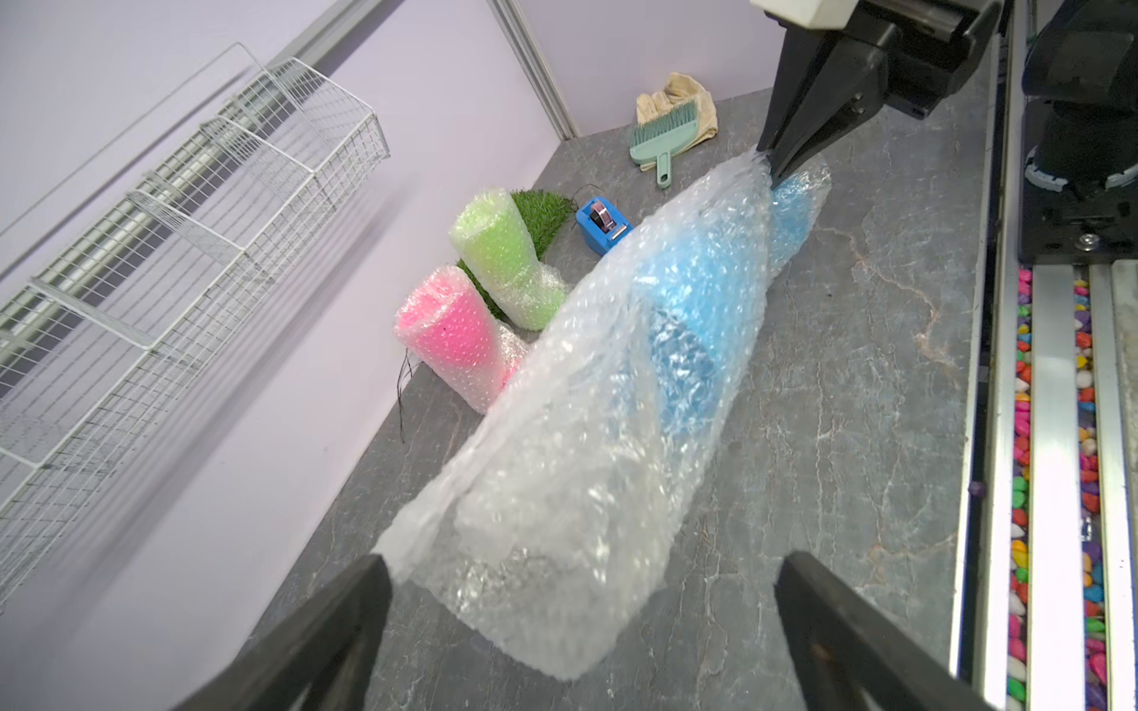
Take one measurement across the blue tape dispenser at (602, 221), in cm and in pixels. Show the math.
True size ≈ 6.1 cm
Opposite edges: (584, 238), (616, 209)
Size in the image = sqrt((616 - 584)^2 + (238 - 209)^2) = 43 px
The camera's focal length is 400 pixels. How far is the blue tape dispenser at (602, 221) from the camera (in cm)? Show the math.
Distance = focal length * true size / size in the image = 400 * 6.1 / 43 = 56.7 cm
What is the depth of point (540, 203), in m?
0.72
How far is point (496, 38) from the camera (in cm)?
76.3
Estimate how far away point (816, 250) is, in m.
0.43
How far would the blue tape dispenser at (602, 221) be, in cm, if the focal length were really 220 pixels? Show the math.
Distance = focal length * true size / size in the image = 220 * 6.1 / 43 = 31.2 cm
